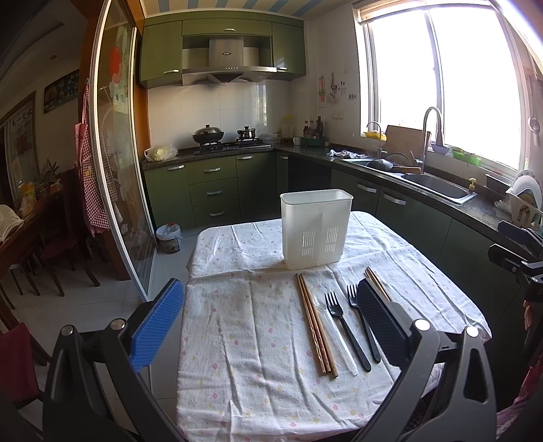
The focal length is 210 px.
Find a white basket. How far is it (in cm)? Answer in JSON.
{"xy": [315, 217], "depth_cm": 40.0}
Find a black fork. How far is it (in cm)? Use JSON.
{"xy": [334, 309], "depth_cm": 34.2}
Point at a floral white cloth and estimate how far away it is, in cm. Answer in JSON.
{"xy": [249, 381], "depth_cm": 22.9}
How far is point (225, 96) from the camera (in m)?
2.072
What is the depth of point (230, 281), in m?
0.427
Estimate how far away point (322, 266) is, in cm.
46.0
